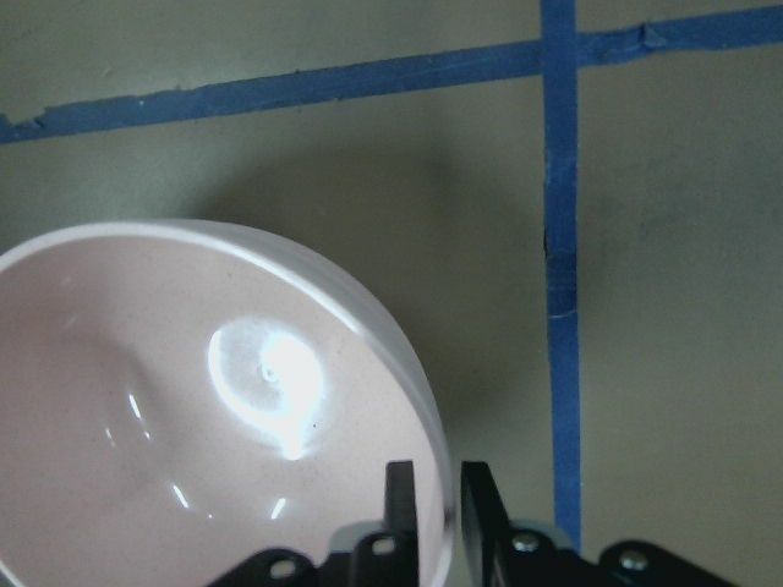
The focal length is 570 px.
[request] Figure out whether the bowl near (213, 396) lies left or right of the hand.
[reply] For the bowl, it's left.
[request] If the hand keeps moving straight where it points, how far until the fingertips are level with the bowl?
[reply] Estimated 43 millimetres.
